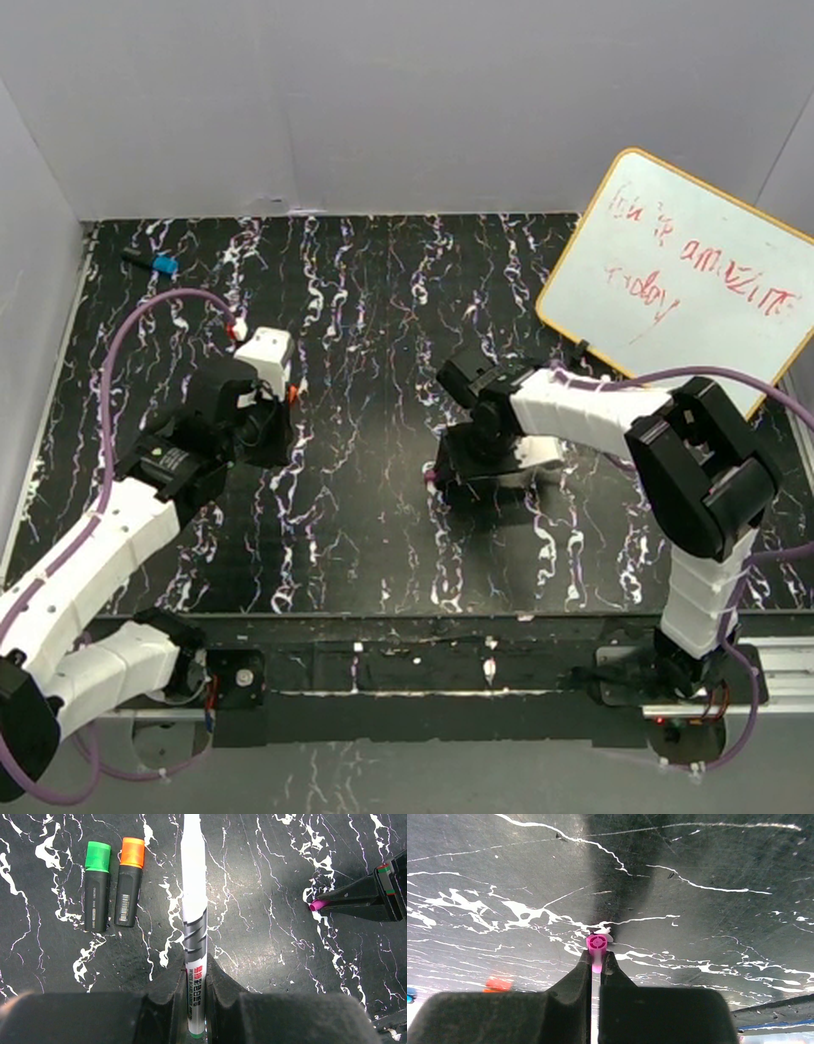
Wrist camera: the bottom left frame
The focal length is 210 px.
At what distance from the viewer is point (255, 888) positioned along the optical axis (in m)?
0.28

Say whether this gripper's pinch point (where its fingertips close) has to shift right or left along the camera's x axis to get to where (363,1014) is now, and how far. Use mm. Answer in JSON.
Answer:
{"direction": "right", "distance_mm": 28}

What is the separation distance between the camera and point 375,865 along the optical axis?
0.30 metres

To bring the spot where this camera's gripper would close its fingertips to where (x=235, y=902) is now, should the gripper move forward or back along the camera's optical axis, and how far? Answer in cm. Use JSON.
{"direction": "forward", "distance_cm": 12.8}

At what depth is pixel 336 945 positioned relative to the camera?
0.29 meters

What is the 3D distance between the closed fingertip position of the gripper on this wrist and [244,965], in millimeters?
147

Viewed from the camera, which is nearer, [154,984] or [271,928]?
[154,984]

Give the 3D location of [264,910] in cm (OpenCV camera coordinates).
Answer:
(8.9, -2.8, 28.1)

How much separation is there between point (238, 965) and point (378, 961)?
21.0cm

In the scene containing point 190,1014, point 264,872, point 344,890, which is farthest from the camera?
point 264,872

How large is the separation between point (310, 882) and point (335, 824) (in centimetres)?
9.2

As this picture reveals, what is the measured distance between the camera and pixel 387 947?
300mm

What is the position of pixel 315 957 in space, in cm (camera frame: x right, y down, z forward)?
(16.2, 3.7, 28.9)

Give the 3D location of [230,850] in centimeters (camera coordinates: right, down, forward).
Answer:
(4.1, -10.7, 27.6)

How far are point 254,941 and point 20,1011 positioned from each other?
0.27 meters

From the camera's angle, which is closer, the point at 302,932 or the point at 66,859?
the point at 66,859

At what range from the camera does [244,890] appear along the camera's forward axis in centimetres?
27.8

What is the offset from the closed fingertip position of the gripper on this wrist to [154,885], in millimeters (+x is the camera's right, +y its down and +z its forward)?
(-57, -76, 118)

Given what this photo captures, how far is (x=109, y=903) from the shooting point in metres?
0.26

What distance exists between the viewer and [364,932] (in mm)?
296

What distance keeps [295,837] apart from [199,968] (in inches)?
10.75

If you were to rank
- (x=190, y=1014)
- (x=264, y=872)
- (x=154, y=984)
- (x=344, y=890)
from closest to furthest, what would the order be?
(x=154, y=984) → (x=190, y=1014) → (x=344, y=890) → (x=264, y=872)

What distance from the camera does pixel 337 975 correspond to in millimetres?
293

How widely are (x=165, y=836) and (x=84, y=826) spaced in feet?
0.34

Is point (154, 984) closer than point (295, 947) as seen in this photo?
Yes

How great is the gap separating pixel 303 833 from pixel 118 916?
0.898 ft

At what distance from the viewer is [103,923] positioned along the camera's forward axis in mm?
255
